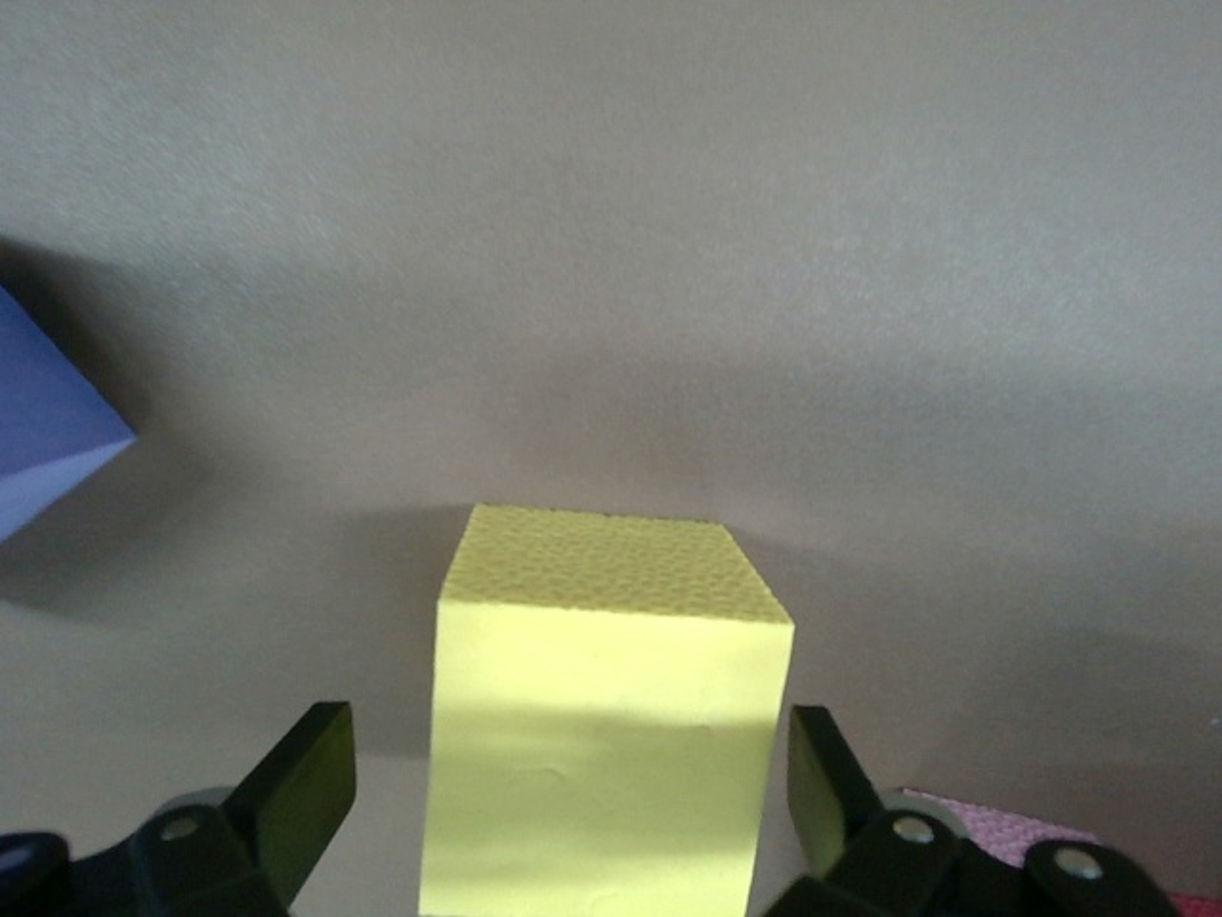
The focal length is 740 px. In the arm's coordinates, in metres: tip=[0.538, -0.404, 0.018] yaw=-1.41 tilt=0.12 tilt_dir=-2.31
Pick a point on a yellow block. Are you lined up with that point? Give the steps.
Yellow block: pixel (613, 648)
Where the gripper would land: (570, 746)
Gap right in the picture: about 0.007 m
Gap up in the picture: about 0.038 m
Picture right, in the arm's axes = (cos(yaw), sin(yaw)) = (cos(-1.41), sin(-1.41)) = (0.160, -0.987)
Picture up, in the arm's axes = (-sin(yaw), cos(yaw)) = (0.987, 0.160)
Move = gap right * picture right + gap up * picture up = 0.007 * (0.160, -0.987) + 0.038 * (0.987, 0.160) = (0.039, -0.001) m
Target = tip + move = (0.538, -0.404) + (0.039, -0.001) = (0.577, -0.405) m
Length of the move = sqrt(0.039^2 + (-0.001)^2) = 0.039 m
Lined up (within 0.02 m)? 0.039 >= 0.02, so no
